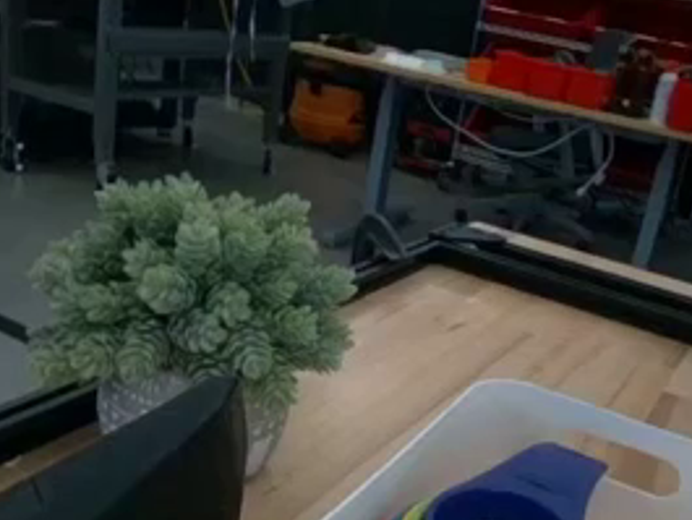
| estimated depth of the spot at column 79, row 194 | 3.540 meters |
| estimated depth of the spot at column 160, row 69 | 3.860 meters |
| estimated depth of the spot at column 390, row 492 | 0.308 meters |
